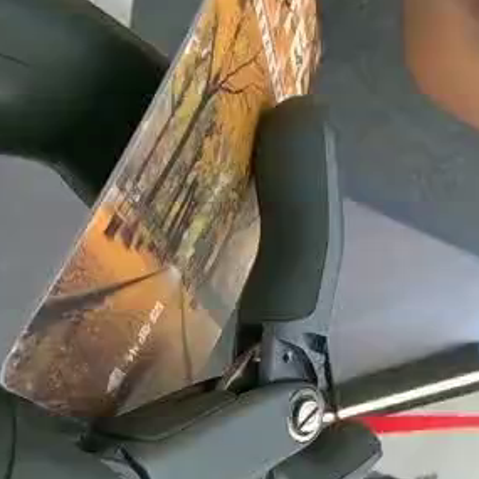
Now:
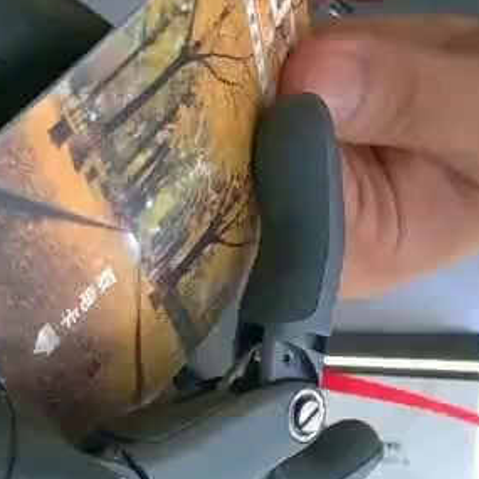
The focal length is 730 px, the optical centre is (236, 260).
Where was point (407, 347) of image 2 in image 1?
[411, 377]
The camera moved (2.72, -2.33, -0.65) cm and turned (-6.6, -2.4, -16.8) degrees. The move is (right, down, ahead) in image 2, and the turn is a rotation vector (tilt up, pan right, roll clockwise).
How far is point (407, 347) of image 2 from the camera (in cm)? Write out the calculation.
Match in image 1: (411, 377)
Lens distortion: small
Corrected for the turn = (411, 377) rotated by (6.6, 2.4, 16.8) degrees = (411, 343)
Shift in x = 411 - 407 = 4 px, too small to triangulate
Estimated depth ≈ 513.7 cm
